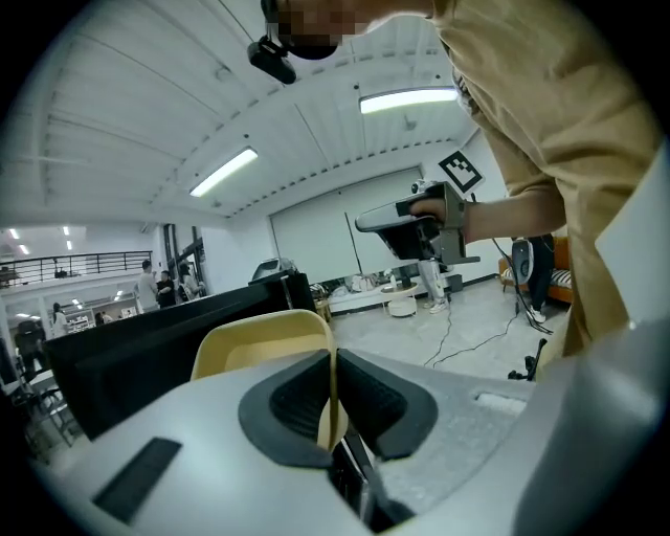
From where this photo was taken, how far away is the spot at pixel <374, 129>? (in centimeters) 195.6 centimeters
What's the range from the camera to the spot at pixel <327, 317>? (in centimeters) 309.6 centimeters
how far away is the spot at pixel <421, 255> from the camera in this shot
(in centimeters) 24.3 centimeters
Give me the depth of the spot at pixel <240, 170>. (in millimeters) 2111 millimeters
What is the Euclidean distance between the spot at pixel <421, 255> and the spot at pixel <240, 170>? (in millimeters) 2973 millimeters
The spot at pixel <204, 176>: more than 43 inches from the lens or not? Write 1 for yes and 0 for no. 1
